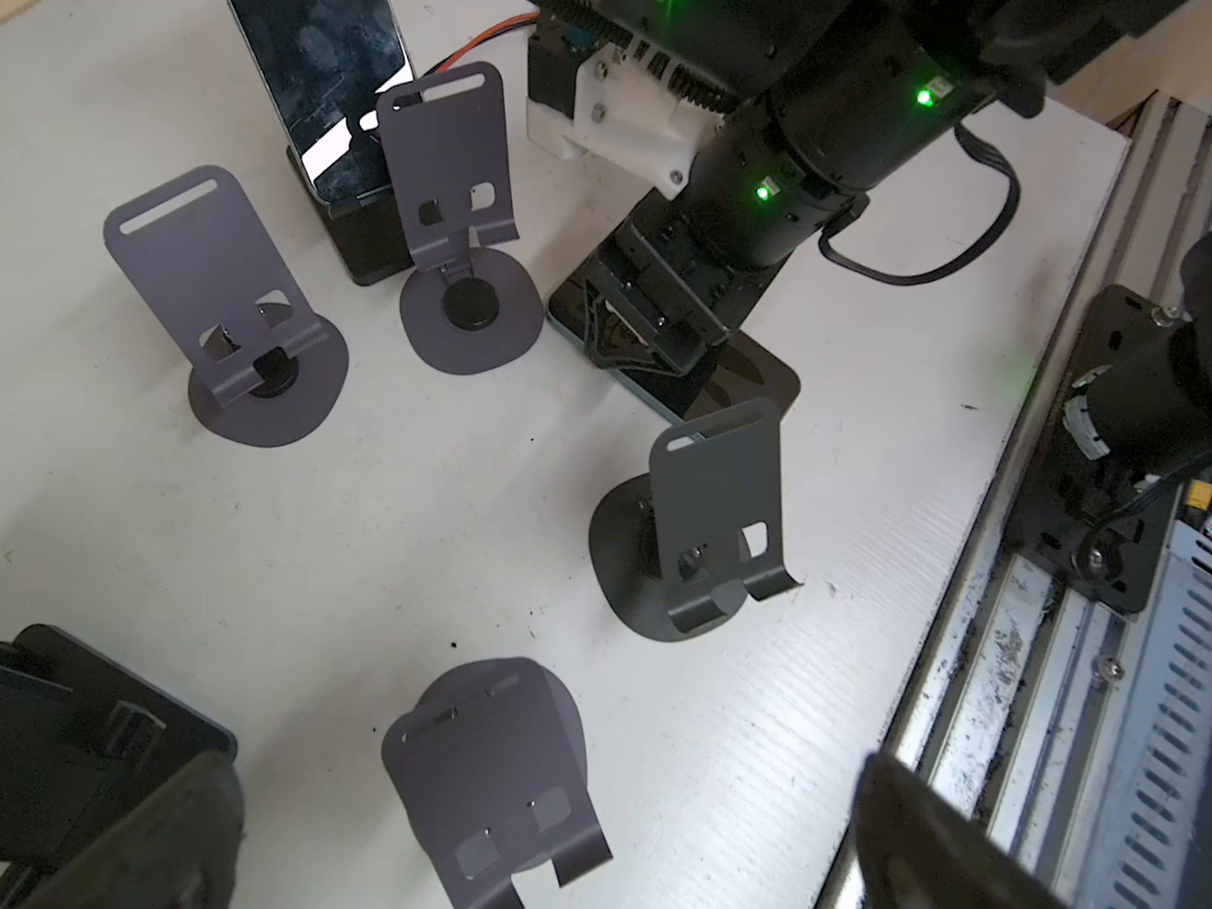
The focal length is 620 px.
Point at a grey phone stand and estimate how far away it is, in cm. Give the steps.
Location: (487, 755)
Edges: (415, 833), (585, 749)
Span in pixels = sqrt((585 - 415)^2 + (833 - 749)^2) = 190 px
Real span: about 6.3 cm
Distance = focal length * real span / span in pixels = 620 * 6.3 / 190 = 20.6 cm
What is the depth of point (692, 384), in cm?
35.2
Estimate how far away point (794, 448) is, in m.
0.347
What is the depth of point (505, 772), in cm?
21.2
